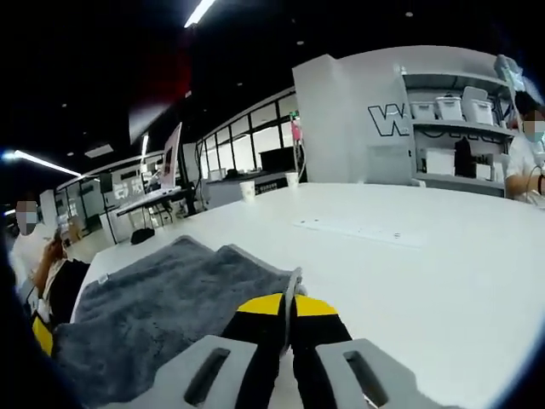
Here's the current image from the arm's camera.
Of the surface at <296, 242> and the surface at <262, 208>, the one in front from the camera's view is the surface at <296, 242>.
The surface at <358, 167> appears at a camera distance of 2.286m.
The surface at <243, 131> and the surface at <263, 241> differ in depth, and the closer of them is the surface at <263, 241>.
